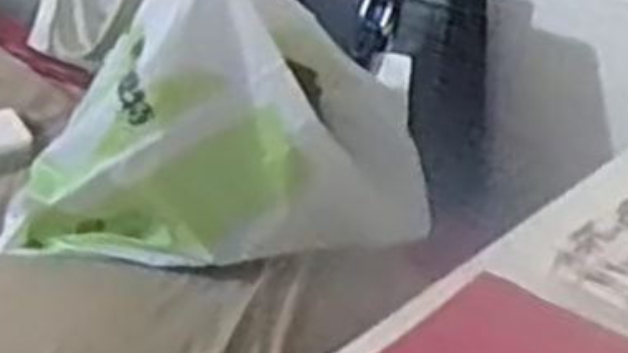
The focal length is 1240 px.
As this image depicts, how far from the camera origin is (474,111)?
1.049 meters

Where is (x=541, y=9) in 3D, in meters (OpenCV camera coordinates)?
(0.190, -0.140, 1.029)

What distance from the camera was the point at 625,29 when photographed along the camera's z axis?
983mm

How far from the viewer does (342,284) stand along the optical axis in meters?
0.932

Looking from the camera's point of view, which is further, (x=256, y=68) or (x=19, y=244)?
(x=19, y=244)

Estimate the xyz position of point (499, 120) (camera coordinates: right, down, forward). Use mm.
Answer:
(157, -48, 1044)

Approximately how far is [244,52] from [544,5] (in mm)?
294

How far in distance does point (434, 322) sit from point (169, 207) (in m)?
0.327

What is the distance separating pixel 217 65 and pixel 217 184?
95mm

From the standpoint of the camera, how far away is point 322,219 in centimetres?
94.3

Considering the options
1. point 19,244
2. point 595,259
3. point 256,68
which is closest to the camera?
point 595,259

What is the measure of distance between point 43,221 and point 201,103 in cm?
19.1

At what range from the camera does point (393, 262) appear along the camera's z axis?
3.119 ft

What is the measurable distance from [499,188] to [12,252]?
0.400 metres

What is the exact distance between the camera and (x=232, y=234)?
36.71 inches

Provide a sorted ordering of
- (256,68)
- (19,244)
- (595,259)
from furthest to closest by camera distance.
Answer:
(19,244) → (256,68) → (595,259)

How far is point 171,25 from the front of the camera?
0.876 meters

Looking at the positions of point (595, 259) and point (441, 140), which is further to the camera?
point (441, 140)

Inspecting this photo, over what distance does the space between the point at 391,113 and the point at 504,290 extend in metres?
0.396

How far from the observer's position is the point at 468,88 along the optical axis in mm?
1048

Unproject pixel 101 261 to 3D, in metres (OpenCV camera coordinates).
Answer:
(-0.164, 0.065, 0.974)

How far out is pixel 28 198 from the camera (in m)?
0.994

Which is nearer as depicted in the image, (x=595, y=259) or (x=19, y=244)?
(x=595, y=259)
